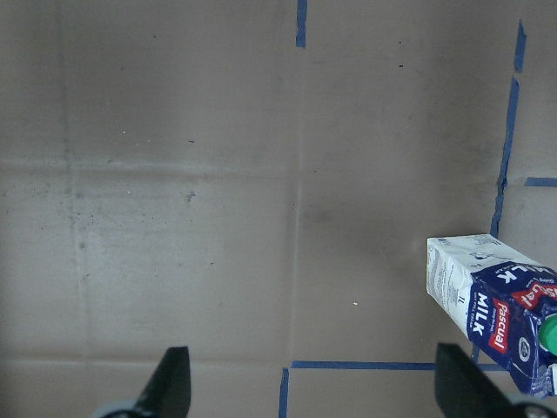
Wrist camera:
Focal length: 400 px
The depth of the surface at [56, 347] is 49 cm.
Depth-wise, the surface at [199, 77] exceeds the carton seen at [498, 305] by 9 cm.
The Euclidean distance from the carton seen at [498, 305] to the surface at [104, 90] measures 43 cm.
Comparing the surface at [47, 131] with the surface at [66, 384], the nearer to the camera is the surface at [47, 131].
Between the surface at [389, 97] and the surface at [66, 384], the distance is 52 cm.
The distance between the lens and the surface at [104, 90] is 43 cm.
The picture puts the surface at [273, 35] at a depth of 42 cm.
